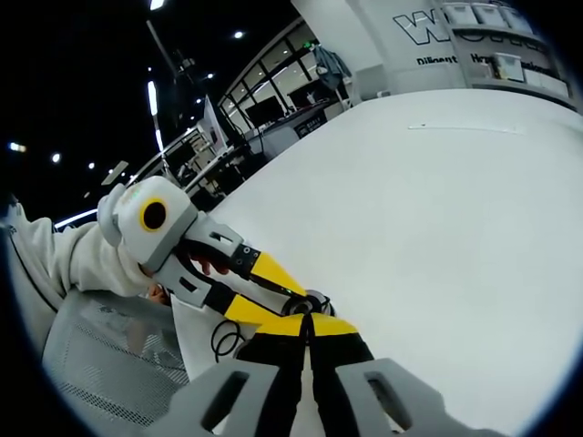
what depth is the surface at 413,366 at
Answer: 8.1 cm
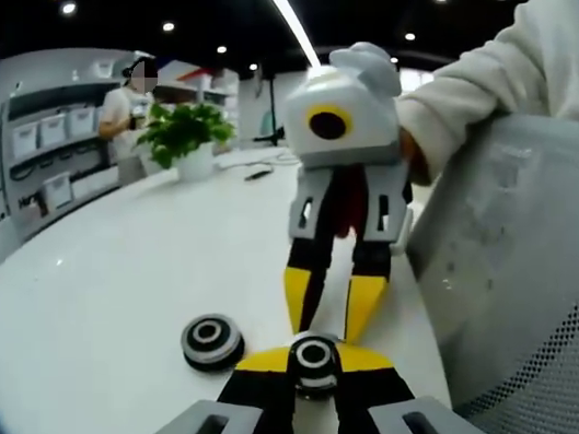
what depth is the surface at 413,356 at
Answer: 11.8 cm
